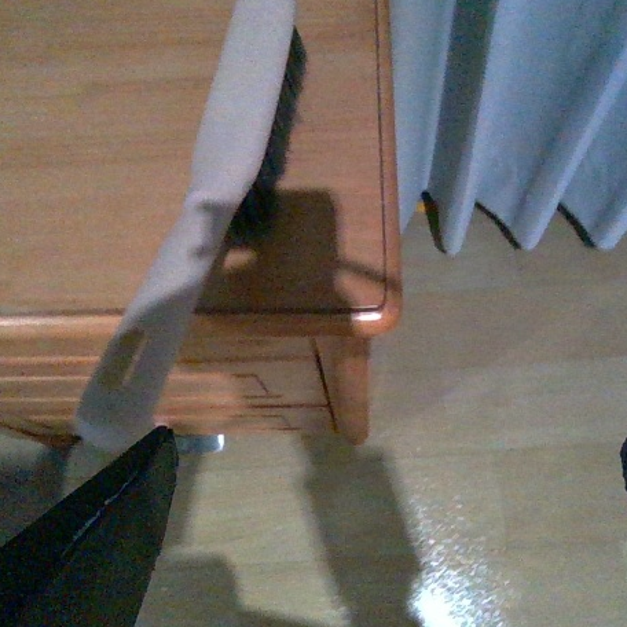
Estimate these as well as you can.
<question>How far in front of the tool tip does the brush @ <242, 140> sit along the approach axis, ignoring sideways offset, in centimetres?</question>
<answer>About 20.7 cm.</answer>
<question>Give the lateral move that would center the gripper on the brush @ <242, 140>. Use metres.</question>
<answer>Should be 0.063 m left.</answer>
